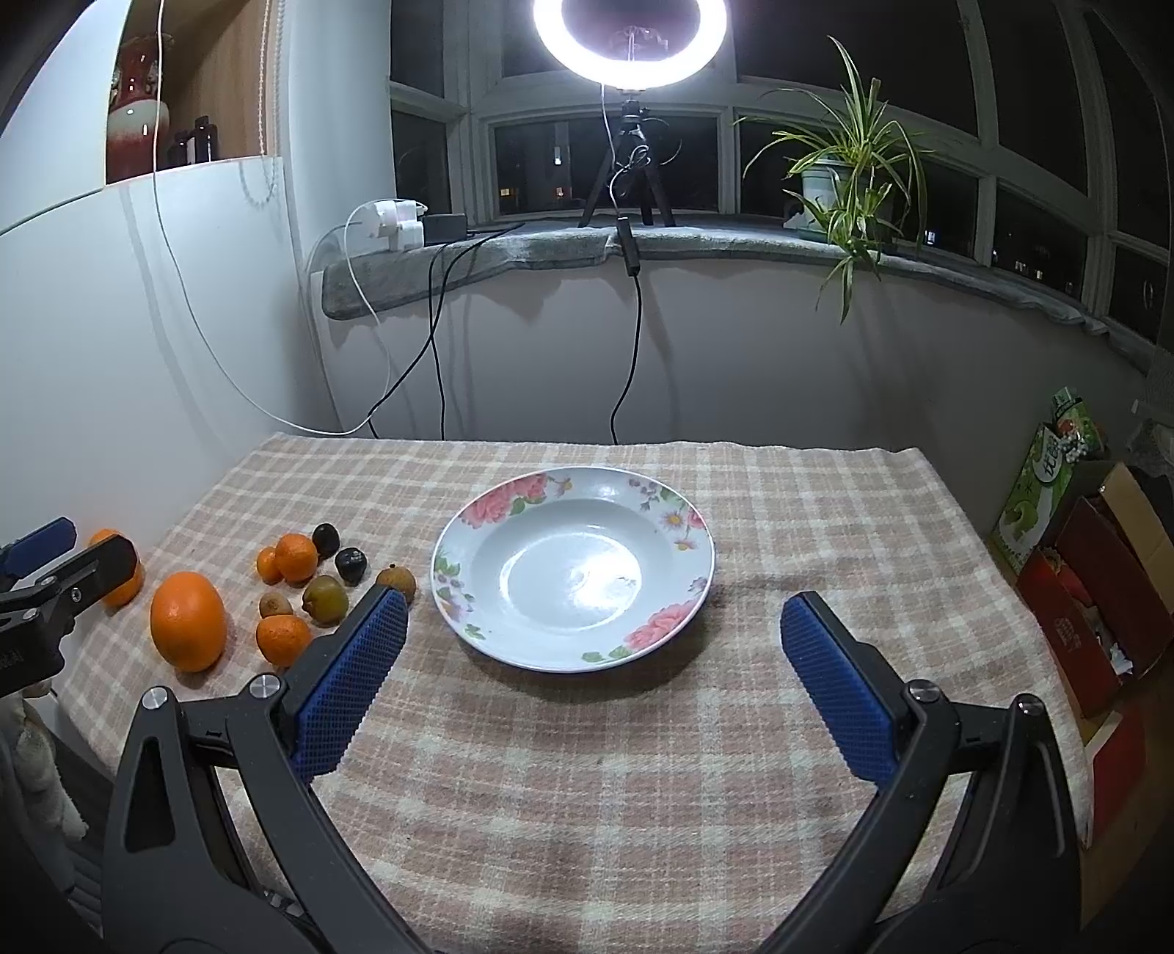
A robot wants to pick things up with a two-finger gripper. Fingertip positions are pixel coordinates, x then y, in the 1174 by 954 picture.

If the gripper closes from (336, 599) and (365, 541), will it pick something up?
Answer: No

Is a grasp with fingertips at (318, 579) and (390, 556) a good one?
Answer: Yes

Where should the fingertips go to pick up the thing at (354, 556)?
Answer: [[332, 571], [374, 565]]

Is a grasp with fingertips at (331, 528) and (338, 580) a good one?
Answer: No

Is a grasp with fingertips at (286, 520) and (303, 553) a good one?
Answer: No

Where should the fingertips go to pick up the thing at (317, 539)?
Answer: [[310, 531], [314, 583]]

